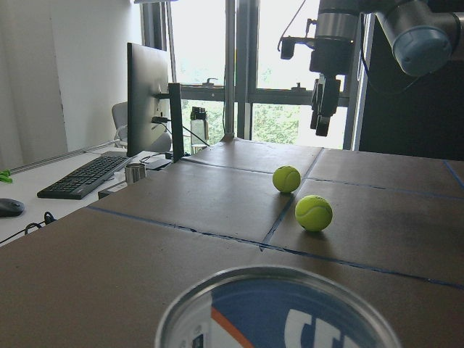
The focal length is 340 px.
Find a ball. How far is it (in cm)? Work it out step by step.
Pixel: (313, 210)
Endpoints: (300, 199), (326, 225)
Span in the image = √((326 − 300)² + (225 − 199)²) = 37 px
Real span ≈ 6.6 cm
Distance from the camera = focal length × real span ÷ span in the image = 340 × 6.6 ÷ 37 = 60.6 cm
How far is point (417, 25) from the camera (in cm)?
58.3
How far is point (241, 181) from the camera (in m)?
0.903
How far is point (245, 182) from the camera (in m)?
0.896
